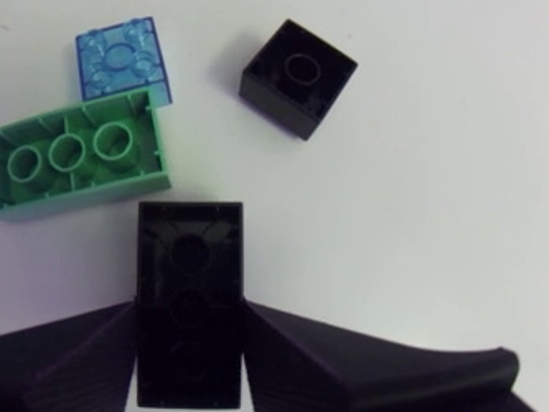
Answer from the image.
Depth to the green brick at (70, 165), please.
Answer: Approximately 4.4 in.
Depth to the small black brick at (297, 78), please.
Answer: Approximately 5.1 in.
Depth to the long black brick at (188, 264), please.
Answer: Approximately 4.2 in.
Depth to the spot at (337, 35), please.
Answer: Approximately 6.2 in.
